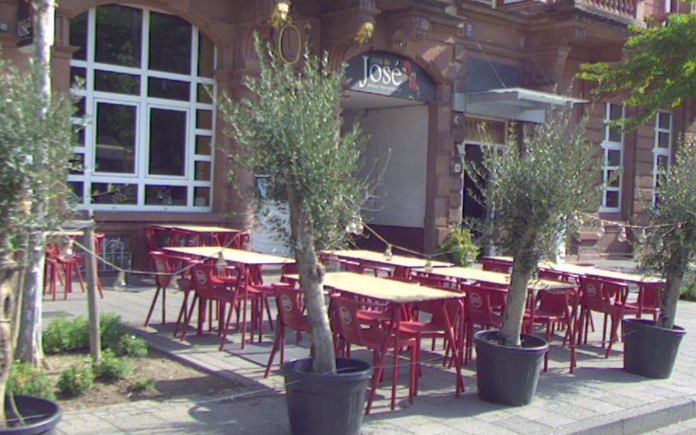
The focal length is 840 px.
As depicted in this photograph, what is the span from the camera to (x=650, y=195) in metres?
7.48

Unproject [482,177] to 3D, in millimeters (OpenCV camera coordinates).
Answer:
(960, -279, 5992)

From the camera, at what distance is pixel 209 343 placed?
24.3ft

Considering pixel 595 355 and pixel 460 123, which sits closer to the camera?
pixel 595 355

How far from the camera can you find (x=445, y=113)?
52.2 feet

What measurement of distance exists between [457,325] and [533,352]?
36.4 inches

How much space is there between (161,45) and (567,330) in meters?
12.3

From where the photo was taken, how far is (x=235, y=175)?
4.99 metres

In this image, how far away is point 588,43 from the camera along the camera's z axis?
18810 mm

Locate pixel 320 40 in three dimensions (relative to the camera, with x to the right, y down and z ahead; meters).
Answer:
(-0.45, -2.81, 13.83)

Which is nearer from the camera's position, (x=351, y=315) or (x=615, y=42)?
(x=351, y=315)

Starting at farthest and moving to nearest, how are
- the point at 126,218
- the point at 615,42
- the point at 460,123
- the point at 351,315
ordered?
the point at 615,42
the point at 460,123
the point at 126,218
the point at 351,315

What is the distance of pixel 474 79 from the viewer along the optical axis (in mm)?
16483

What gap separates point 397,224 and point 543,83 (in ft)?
14.2

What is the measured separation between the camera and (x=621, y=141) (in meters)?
20.4

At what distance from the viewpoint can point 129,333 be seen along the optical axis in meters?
7.76

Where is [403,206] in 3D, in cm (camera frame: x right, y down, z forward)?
(111, -21, 1664)

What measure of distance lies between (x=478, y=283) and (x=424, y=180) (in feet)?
29.8

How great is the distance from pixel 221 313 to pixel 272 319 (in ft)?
1.74

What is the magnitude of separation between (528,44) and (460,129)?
2.68m

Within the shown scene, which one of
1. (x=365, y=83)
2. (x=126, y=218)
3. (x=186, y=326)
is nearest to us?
(x=186, y=326)

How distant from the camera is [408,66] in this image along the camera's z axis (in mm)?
15374
